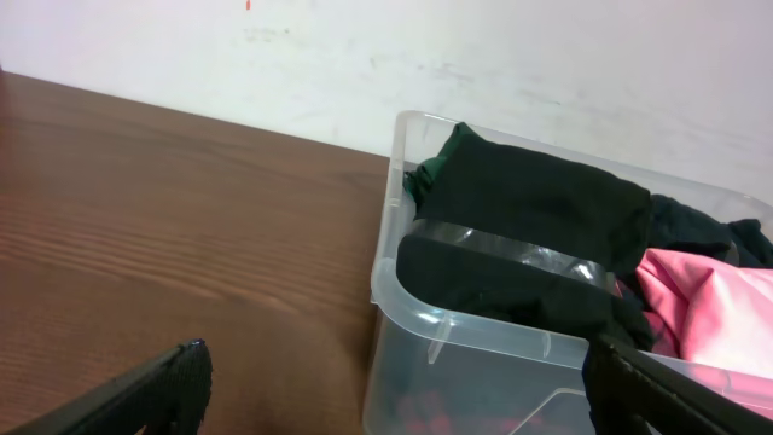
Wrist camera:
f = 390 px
Which way, and how far, should the hand shift sideways to be centered on the dark cloth @ 529,197? Use a full sentence.
The horizontal offset in the image from the tool tip to the dark cloth @ 529,197 is 3.3 in right.
What left-right shift would put the TCP in line with the container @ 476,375? Use a full sentence.
I need to move sideways to line up with the container, and the move is 1.6 in right.
I'd like to know the vertical offset, gripper frame, from my fingers' line to the container. Use a full sentence.
In gripper coordinates, the vertical delta from the gripper's pointing axis to the container is 2.9 in down.
what sideways move puts the gripper in line with the pink cloth @ 709,297? Use a full sentence.
Measured left/right from the fingertips, the pink cloth @ 709,297 sits 7.4 in right.
Estimate how much forward motion is left before the fingertips draw even with the container. Use a full sentence.
To be level with the container, the gripper must still advance 2.4 in.
How far does the hand need to go straight ahead to be even with the dark cloth @ 529,197? Use a full sentence.
The dark cloth @ 529,197 lies ahead of the gripper tips, along the gripper axis, by 5.6 in.
